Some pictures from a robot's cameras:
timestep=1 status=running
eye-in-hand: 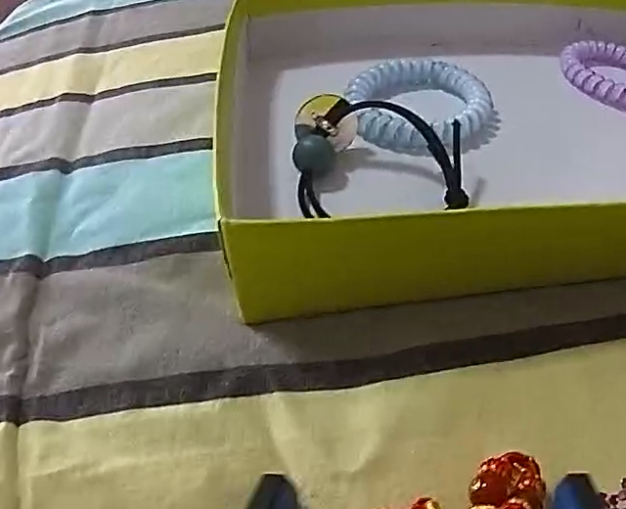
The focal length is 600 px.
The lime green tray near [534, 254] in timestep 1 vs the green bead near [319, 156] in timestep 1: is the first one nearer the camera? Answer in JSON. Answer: {"value": true}
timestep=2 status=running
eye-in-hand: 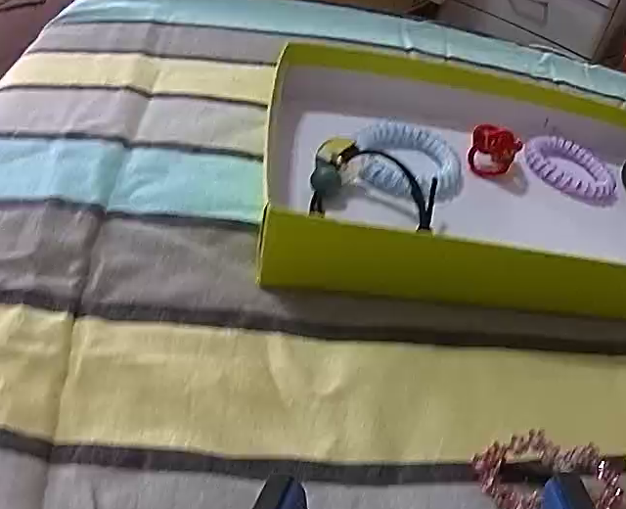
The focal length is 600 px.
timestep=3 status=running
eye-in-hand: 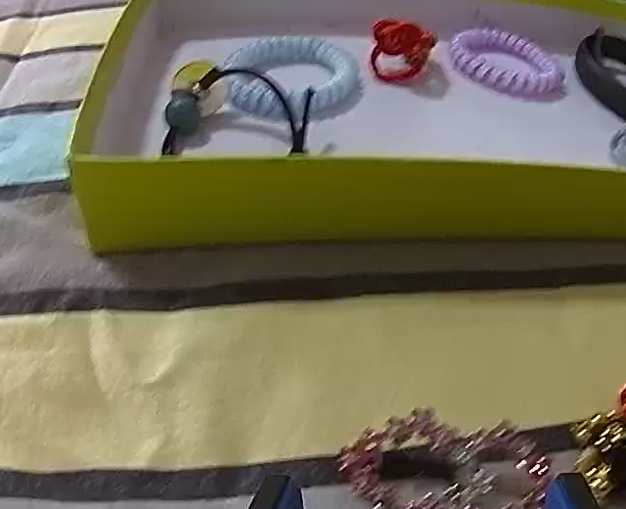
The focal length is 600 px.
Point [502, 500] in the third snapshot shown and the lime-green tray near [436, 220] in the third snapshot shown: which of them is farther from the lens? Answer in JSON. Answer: {"value": "lime-green tray near [436, 220] in the third snapshot shown"}
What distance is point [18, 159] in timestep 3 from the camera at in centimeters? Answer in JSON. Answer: {"value_cm": 20.2}
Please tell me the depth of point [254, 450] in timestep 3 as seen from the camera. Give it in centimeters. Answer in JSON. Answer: {"value_cm": 13.4}
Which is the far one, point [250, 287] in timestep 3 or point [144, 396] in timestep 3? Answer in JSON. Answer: {"value": "point [250, 287] in timestep 3"}
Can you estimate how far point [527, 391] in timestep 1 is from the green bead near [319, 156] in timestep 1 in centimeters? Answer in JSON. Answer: {"value_cm": 9.6}
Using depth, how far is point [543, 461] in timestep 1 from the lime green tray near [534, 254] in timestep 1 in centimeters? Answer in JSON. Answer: {"value_cm": 5.3}
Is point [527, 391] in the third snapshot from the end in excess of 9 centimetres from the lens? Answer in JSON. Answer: {"value": true}
